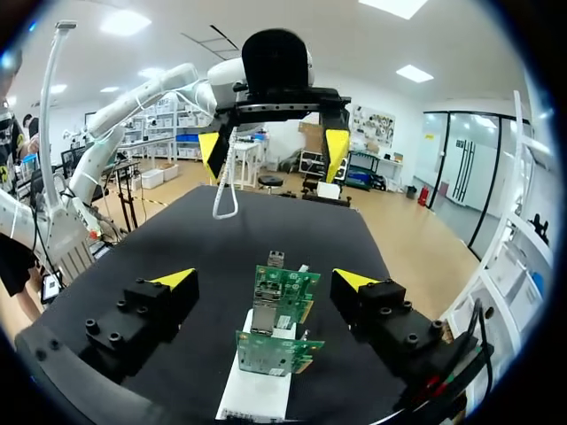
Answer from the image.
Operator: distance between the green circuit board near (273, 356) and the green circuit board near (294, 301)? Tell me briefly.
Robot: Roughly 76 millimeters in a straight line.
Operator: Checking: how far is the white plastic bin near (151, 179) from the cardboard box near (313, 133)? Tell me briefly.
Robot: 3180 millimeters
